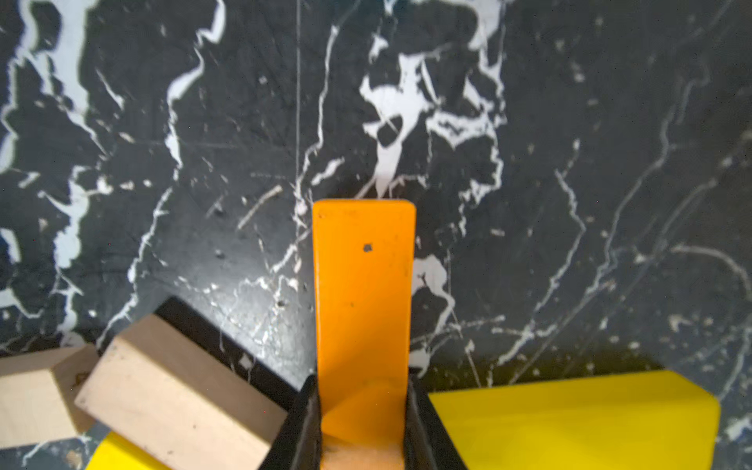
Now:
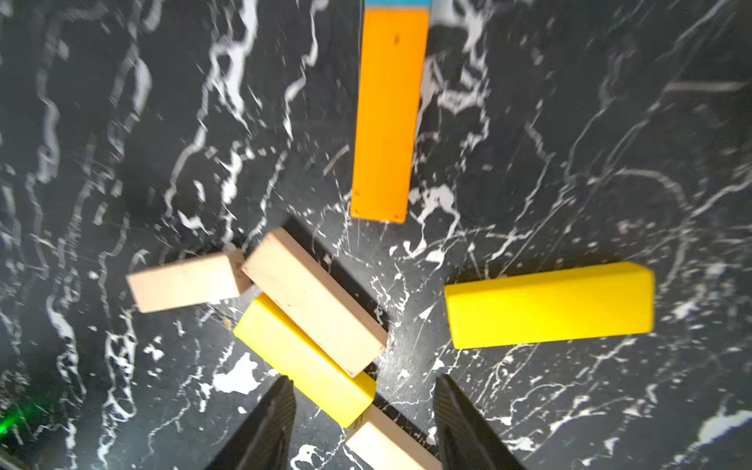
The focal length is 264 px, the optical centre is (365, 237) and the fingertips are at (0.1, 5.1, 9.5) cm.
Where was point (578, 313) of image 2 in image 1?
[623, 456]
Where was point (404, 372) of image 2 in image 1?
out of view
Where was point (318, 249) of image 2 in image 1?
[231, 347]
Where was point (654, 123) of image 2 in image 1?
[725, 185]
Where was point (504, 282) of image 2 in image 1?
[517, 398]
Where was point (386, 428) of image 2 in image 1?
out of view
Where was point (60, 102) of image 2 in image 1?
out of view
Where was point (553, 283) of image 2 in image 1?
[589, 411]
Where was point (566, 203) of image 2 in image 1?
[605, 288]
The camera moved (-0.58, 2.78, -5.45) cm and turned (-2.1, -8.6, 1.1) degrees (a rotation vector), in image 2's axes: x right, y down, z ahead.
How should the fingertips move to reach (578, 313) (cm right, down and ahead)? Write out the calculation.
Match in image 1: (623, 456)
Lens distortion: small
With the camera's turn undone = (623, 456) rotated by (2.1, 8.6, -1.1) degrees = (709, 472)
Parallax in y = 472 - 313 = 159 px
Pixels from centre = 472 - 237 = 235 px
Depth = (focal length * move down - pixels from centre * move ahead) / parallax = (264 * 2.78 - 235 * (-5.45)) / 159 = (733.92 - (-1280.75)) / 159 = 2014.67 / 159 = 12.7 cm
Right of the camera ~ 10.3 cm
Down from the camera ~ 3.4 cm
Offset = (right, down, depth) - fingertips = (10.3, 3.4, 12.7) - (0.1, 5.1, 9.5) = (10.2, -1.7, 3.2) cm
If I closed now, would that point be between the fingertips? no
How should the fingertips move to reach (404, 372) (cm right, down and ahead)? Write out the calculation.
Match in image 1: out of view, so can't triangulate
Depth by eye ~ 16.7 cm
Right of the camera ~ 2.5 cm
Down from the camera ~ 7.9 cm
Offset = (right, down, depth) - fingertips = (2.5, 7.9, 16.7) - (0.1, 5.1, 9.5) = (2.4, 2.8, 7.2) cm
If I closed now, would that point be between the fingertips? no
